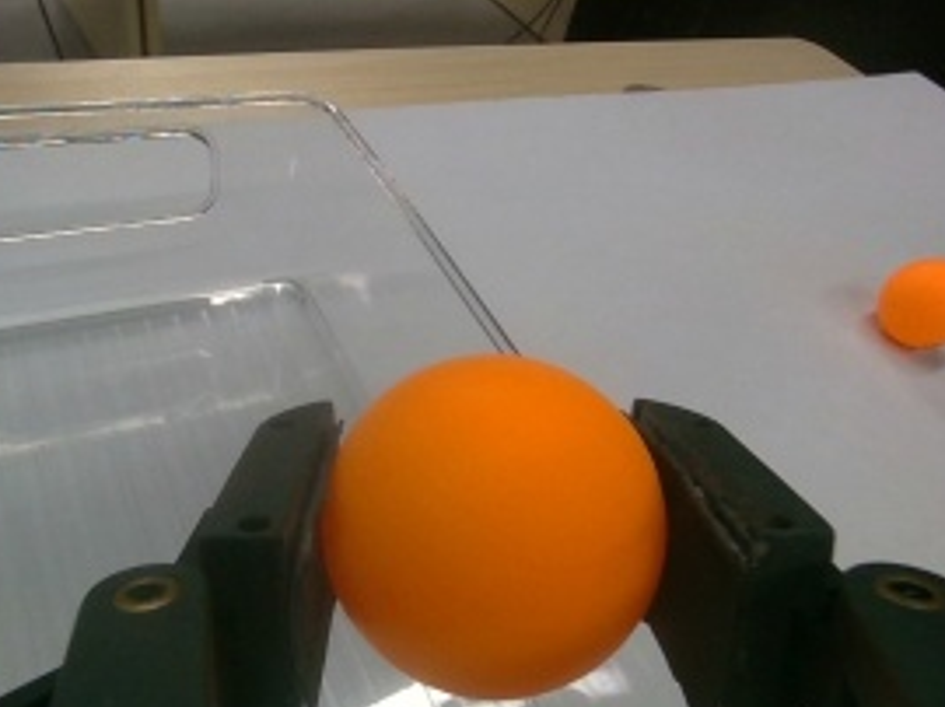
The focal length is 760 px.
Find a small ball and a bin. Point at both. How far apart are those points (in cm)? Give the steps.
Small ball: pixel (929, 302), depth ≈ 32.9 cm
Bin: pixel (19, 418), depth ≈ 23.7 cm
Gap across the image ≈ 35.3 cm
Depth gap = 32.9 − 23.7 = 9.2 cm
Straight-line distance = √(gap across the image² + depth gap²) = √(35.3² + 9.2²) = 36.5 cm
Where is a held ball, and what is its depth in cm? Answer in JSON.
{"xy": [491, 523], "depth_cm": 6.9}
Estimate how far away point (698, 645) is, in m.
0.07
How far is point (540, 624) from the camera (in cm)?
7.5
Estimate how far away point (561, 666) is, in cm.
7.9
